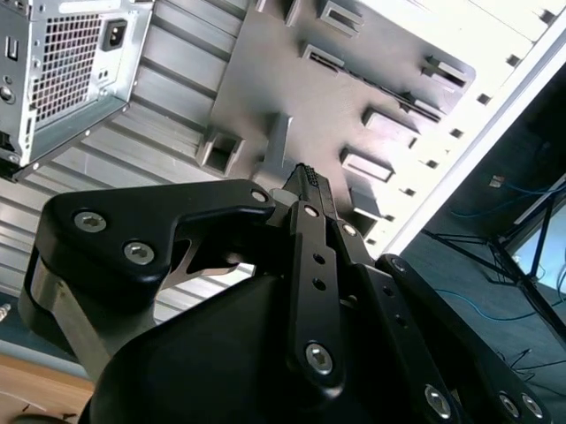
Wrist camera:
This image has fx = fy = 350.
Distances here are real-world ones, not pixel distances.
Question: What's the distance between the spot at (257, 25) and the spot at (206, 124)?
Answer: 0.111m

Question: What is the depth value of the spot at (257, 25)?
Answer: 0.313m

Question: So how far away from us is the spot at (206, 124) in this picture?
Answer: 0.369m

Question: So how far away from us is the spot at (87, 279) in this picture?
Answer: 0.072m

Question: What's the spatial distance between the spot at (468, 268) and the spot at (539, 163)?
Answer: 0.514m

